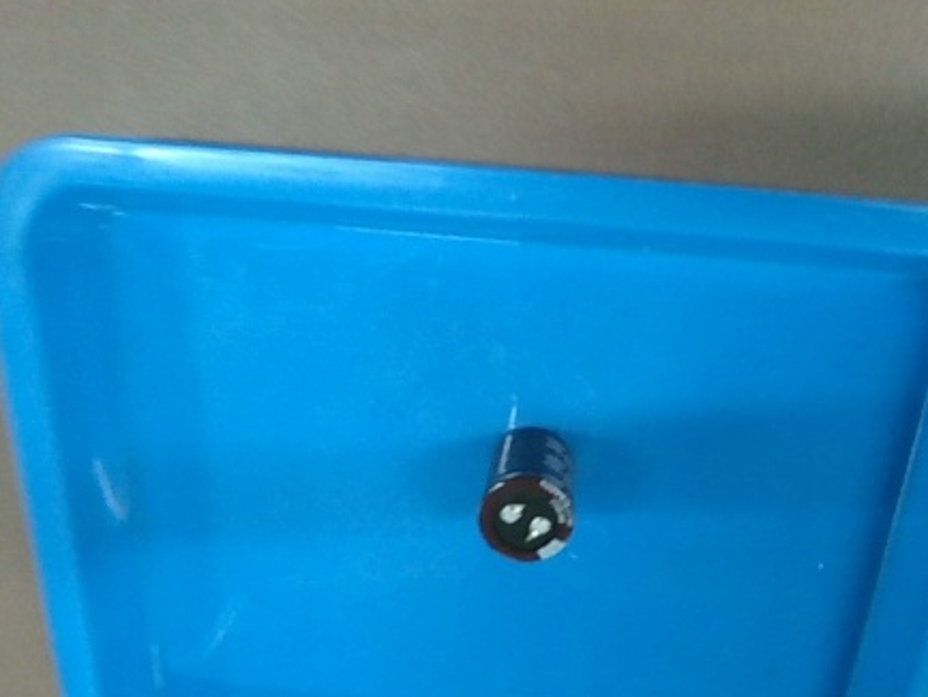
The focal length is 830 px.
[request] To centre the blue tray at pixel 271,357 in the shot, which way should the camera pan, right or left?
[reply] Left.
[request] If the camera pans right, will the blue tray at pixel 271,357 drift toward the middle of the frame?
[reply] No.
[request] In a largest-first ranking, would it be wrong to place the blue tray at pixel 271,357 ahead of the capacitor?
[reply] No.
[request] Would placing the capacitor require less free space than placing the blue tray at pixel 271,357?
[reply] Yes.
